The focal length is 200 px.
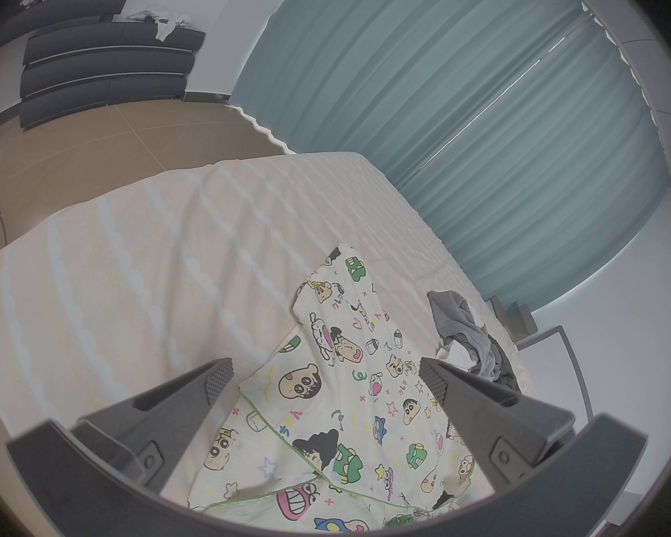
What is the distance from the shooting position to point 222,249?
0.25m

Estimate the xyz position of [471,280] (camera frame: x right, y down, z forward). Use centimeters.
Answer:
(112.7, 10.2, 147.0)

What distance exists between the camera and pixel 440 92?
87.7 cm

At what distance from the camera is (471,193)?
1.14 m

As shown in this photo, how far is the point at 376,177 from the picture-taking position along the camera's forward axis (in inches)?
38.33

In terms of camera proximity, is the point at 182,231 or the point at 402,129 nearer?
the point at 182,231

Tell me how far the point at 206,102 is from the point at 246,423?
7.018 feet

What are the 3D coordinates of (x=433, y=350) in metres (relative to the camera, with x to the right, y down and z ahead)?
(0.243, 0.205, 0.449)

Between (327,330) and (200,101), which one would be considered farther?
(200,101)

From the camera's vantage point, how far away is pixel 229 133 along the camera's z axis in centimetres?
115.5

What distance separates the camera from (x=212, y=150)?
96.1 centimetres

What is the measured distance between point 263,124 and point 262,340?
1850 mm

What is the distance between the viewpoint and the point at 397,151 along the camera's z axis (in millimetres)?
1183

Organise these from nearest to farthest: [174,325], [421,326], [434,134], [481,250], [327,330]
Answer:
[174,325] → [327,330] → [421,326] → [434,134] → [481,250]

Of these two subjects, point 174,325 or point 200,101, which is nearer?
point 174,325

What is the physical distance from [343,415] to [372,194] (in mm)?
735

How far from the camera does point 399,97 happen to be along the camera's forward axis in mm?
991

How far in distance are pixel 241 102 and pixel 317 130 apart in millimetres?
831

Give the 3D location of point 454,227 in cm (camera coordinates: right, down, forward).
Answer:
(86.9, -28.9, 131.3)

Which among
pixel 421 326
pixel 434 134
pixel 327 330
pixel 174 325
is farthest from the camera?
pixel 434 134

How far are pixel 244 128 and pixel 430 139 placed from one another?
140.9 cm

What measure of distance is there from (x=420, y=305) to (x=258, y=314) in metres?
0.44

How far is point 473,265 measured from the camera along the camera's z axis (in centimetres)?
140.4
